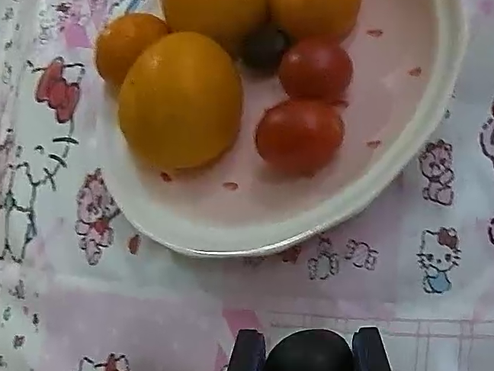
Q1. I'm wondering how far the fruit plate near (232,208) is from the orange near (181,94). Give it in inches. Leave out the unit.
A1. 2.2

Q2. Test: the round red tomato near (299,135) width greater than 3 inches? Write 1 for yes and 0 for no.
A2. 0

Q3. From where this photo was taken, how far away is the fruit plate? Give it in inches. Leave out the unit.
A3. 8.4

